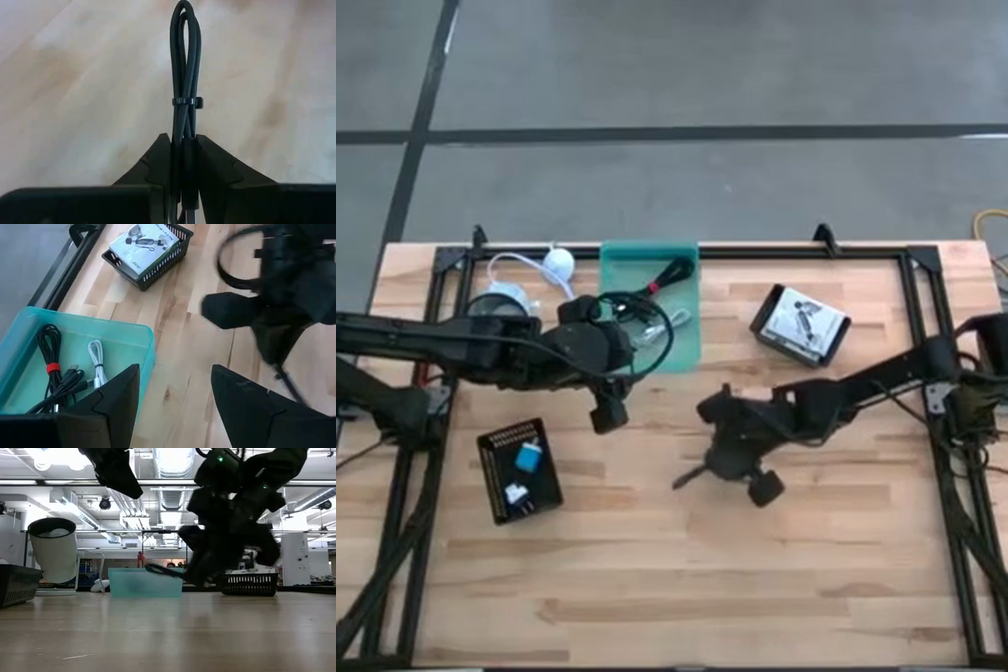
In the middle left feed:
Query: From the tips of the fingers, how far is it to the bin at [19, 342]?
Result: 354mm
